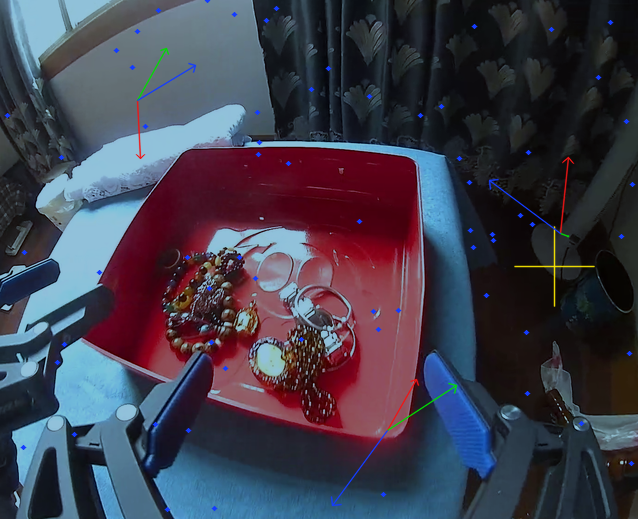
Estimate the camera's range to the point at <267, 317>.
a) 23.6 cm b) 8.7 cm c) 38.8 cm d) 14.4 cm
a) 23.6 cm
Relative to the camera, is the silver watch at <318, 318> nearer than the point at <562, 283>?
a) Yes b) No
a) Yes
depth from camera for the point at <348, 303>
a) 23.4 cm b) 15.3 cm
a) 23.4 cm
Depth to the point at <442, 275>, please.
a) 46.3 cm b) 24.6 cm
b) 24.6 cm
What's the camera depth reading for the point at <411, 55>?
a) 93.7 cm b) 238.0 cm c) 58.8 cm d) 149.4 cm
c) 58.8 cm
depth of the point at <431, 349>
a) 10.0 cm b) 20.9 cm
b) 20.9 cm
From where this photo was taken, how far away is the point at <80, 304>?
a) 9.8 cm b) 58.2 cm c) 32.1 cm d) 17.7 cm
a) 9.8 cm
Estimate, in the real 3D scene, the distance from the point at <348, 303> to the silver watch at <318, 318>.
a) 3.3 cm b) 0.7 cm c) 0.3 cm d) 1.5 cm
a) 3.3 cm
